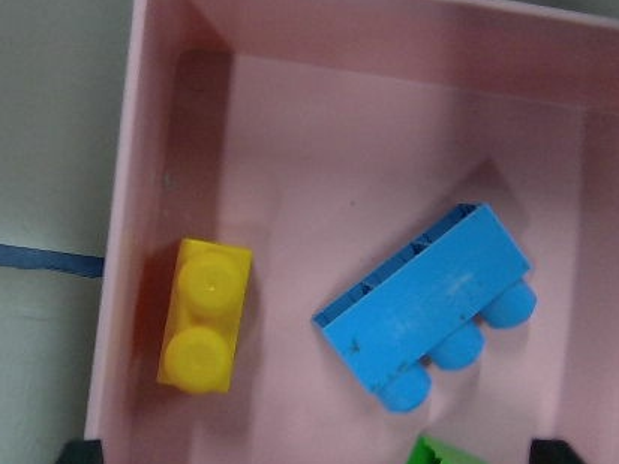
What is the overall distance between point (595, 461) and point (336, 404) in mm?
140

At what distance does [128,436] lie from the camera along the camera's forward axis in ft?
1.059

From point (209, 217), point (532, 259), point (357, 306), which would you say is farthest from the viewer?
point (532, 259)

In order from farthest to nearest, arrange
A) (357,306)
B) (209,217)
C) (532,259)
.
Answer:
(532,259) → (209,217) → (357,306)

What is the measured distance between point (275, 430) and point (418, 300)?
0.098 meters

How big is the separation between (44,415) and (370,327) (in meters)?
0.161

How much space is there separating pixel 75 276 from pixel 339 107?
152 millimetres

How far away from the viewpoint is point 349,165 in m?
0.344

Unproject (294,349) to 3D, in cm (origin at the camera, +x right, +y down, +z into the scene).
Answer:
(-0.8, 5.8, 34.4)

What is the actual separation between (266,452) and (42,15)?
237 mm

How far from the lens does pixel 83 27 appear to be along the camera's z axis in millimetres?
323

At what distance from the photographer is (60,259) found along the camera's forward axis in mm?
326

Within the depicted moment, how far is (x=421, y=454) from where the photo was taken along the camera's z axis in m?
0.351

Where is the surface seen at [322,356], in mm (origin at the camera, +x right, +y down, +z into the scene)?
(6, 61, 346)

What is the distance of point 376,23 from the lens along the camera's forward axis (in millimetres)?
270

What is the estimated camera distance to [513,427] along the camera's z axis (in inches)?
14.34

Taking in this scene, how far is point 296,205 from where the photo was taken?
0.340 meters

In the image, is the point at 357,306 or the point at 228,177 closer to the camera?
the point at 357,306

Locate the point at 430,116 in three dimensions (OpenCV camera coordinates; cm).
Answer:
(6.0, -5.8, 34.9)

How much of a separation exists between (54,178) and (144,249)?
2.40 inches

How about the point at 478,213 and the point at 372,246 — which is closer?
the point at 478,213

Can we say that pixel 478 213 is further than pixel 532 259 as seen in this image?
No

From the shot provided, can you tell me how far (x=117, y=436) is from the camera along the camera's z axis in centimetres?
28.8
